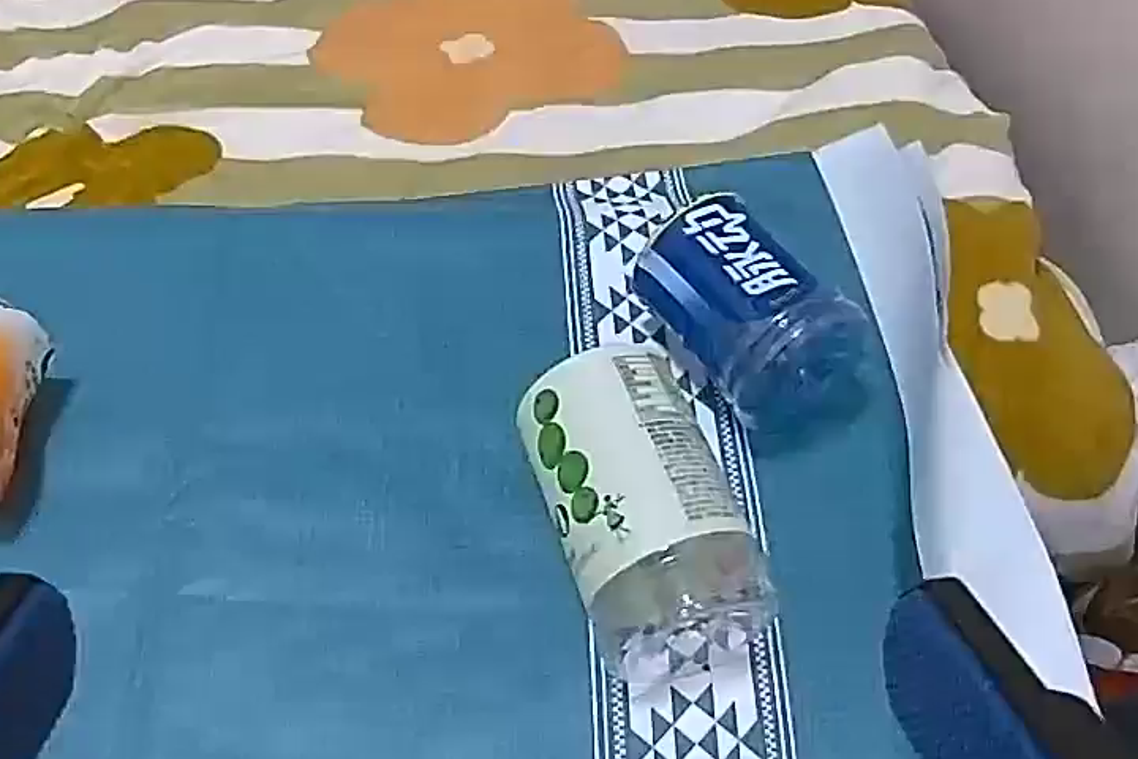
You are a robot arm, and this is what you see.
Would the blue bottle @ (762, 329) make it through a 9cm-wide passage?
Options: No | Yes
Yes
Which is nearer in depth, the floral striped bedspread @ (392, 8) or the blue bottle @ (762, 329)?
Options: the blue bottle | the floral striped bedspread
the blue bottle
